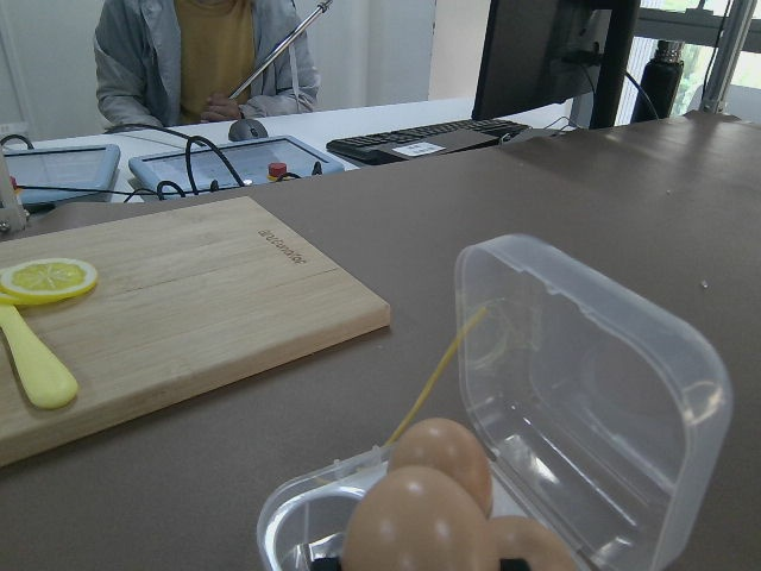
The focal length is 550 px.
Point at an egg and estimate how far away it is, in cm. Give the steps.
Pixel: (436, 443)
Edges: (401, 437), (490, 476)
Span in the image = √((490 − 401)² + (476 − 437)²) = 97 px
Physical span ≈ 3.7 cm
Distance = focal length × physical span ÷ span in the image = 550 × 3.7 ÷ 97 = 21.0 cm
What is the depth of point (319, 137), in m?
1.179
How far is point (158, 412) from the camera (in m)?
0.307
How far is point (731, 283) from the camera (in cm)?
47.3
